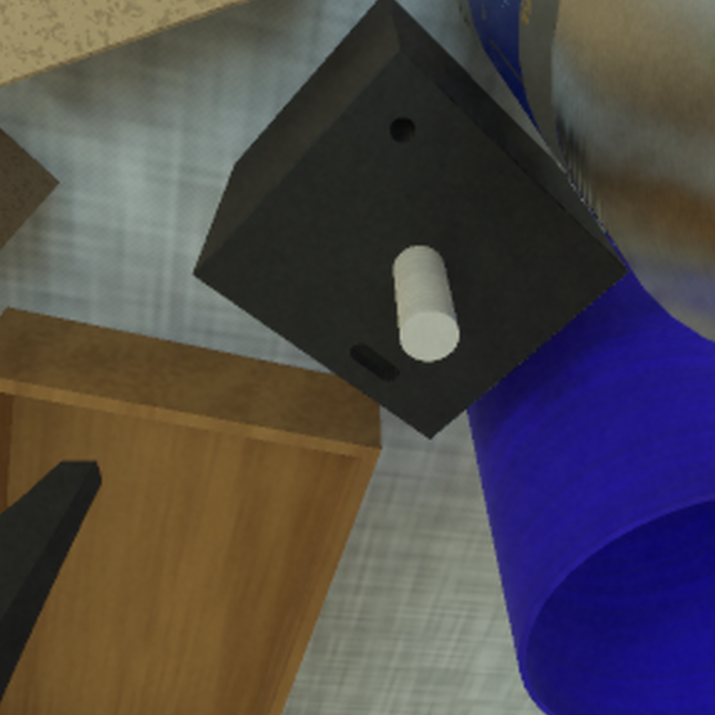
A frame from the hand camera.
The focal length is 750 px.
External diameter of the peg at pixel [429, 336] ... 1.0 cm
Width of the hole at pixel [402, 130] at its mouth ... 0.5 cm
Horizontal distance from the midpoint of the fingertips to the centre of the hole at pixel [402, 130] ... 3.8 cm
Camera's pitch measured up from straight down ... 35 deg
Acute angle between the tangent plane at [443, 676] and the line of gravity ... 90 deg
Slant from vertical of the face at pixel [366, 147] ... 90 deg
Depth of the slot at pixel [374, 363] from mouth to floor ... 0.4 cm
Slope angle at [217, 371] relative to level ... 90 deg
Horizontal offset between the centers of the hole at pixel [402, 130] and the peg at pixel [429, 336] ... 2.9 cm
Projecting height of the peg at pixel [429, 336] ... 2.5 cm
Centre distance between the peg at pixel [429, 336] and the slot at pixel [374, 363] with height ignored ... 2.5 cm
